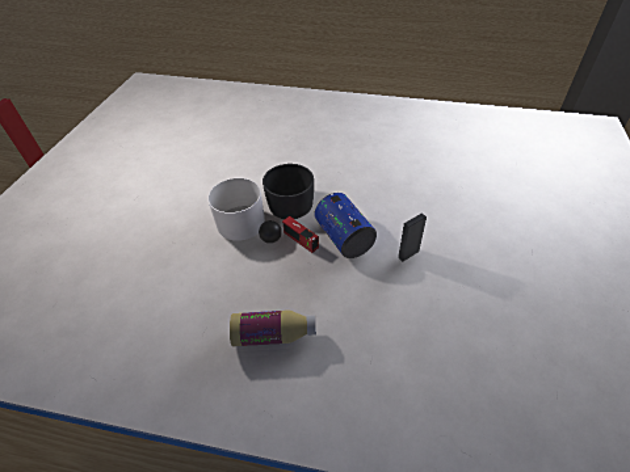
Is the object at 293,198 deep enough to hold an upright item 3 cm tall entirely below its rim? yep
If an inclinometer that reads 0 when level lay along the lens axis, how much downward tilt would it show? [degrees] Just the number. 48
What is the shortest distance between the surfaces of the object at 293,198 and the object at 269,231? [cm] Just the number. 3
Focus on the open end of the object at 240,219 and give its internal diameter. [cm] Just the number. 9
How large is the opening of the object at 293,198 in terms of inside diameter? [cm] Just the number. 9
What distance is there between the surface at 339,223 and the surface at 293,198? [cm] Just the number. 11
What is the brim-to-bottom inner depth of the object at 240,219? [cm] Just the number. 7
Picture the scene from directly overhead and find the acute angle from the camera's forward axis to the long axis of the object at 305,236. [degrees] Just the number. 44
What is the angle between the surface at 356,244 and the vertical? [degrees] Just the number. 1
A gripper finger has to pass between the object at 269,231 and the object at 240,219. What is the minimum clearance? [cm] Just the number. 1
